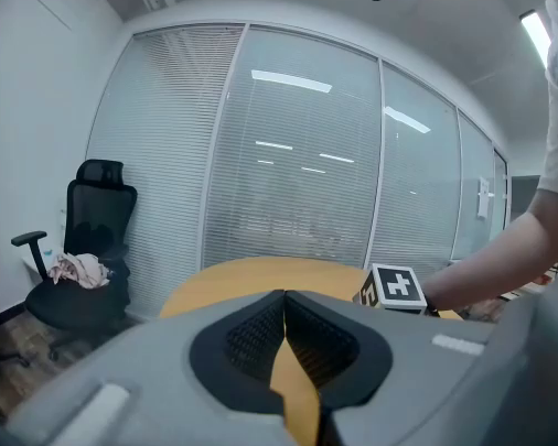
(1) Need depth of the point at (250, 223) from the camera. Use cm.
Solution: 99.2 cm
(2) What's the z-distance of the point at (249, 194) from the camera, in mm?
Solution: 969 mm
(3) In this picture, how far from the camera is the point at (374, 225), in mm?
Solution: 1047 mm
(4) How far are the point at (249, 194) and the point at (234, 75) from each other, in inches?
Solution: 32.5 in
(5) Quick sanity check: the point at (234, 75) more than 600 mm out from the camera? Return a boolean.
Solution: true
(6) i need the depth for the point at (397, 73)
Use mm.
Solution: 918 mm
